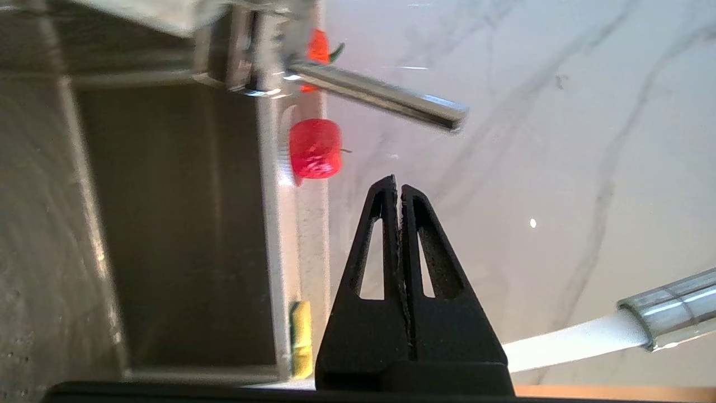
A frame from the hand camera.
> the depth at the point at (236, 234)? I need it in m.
0.448
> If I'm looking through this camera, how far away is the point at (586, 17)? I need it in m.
0.526
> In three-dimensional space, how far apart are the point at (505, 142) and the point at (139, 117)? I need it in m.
0.505
